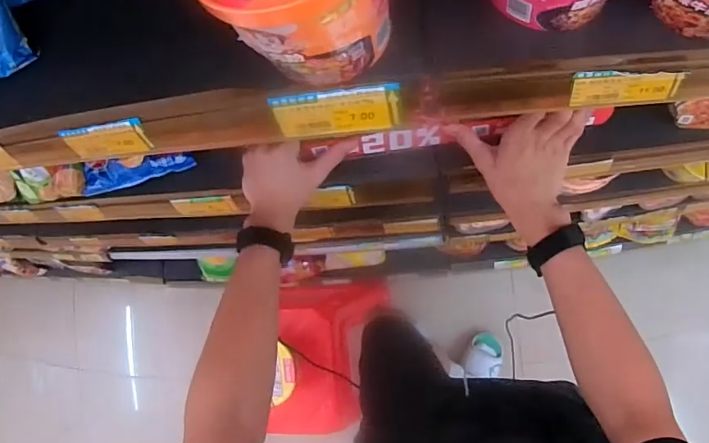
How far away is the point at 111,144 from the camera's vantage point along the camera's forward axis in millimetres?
376

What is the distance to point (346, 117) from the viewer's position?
0.342 meters

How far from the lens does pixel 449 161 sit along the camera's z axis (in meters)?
0.560

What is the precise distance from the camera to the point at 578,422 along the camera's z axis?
1.782 ft

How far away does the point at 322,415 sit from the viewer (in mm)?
1032

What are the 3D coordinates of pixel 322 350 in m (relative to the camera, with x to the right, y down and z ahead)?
(-0.071, 0.270, 1.025)

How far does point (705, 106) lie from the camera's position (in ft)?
1.502

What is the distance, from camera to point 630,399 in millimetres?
385

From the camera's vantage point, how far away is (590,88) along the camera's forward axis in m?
0.307

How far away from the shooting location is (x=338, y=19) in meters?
0.243
